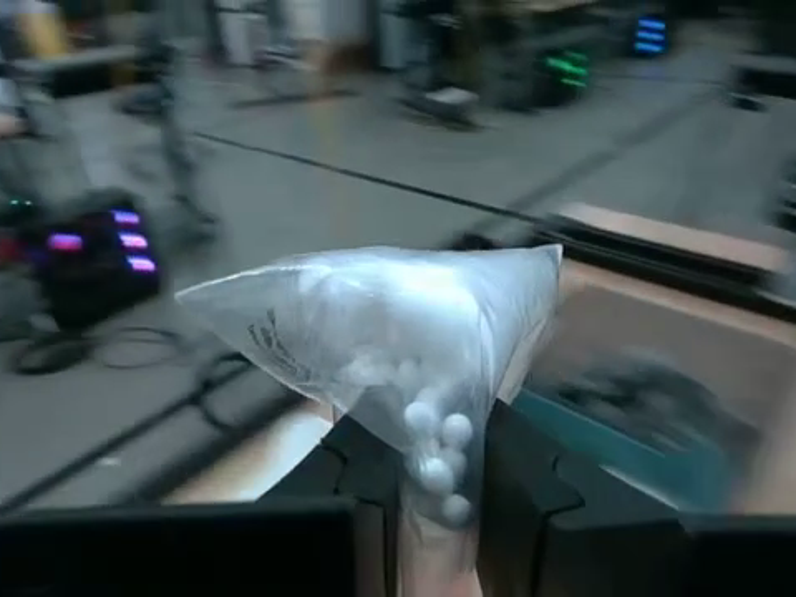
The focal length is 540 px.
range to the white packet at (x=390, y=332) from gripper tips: 2 centimeters
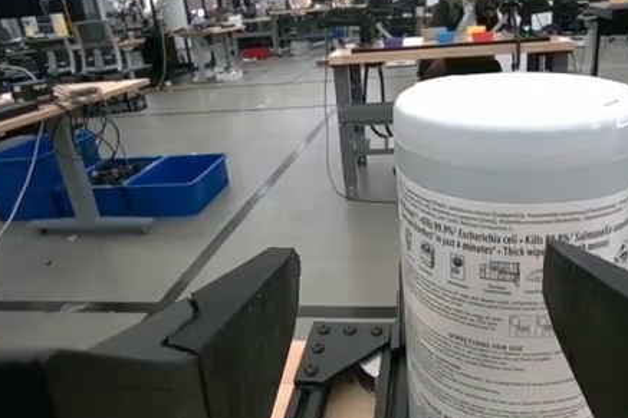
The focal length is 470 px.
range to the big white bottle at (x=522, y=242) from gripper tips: 8 centimeters
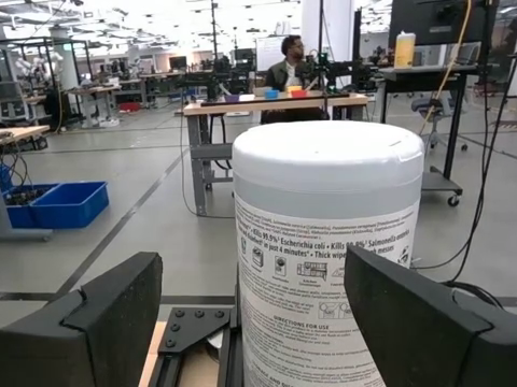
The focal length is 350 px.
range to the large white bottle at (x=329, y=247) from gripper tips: 8 centimeters
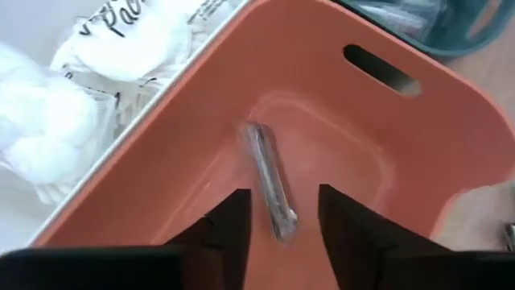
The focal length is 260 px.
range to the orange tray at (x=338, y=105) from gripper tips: 10 centimeters
